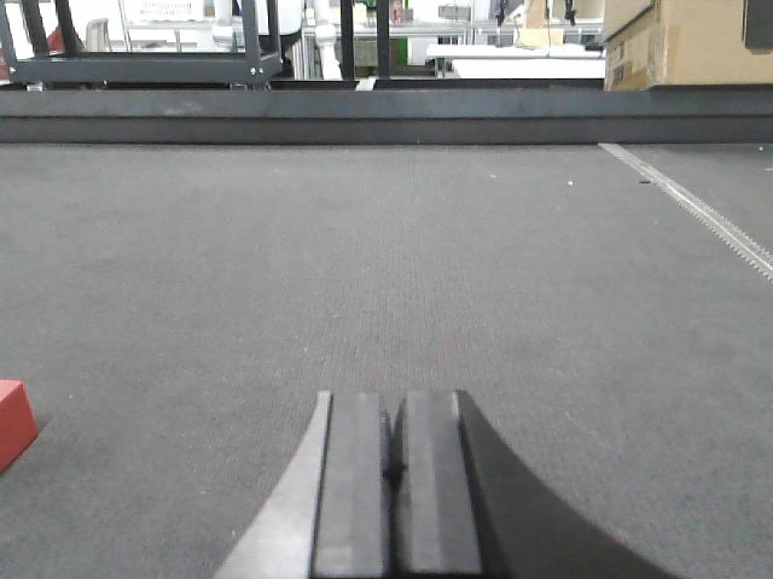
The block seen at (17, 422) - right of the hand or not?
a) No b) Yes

a) No

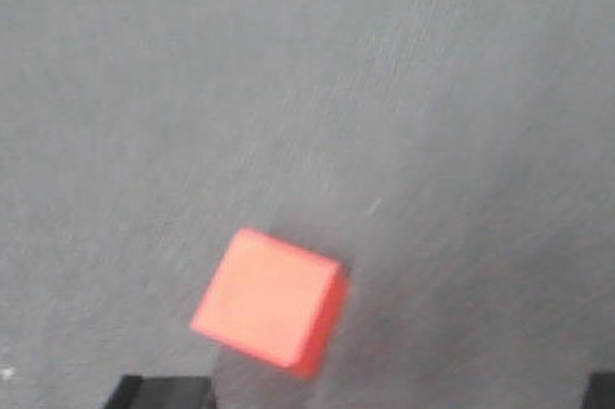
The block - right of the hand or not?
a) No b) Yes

a) No

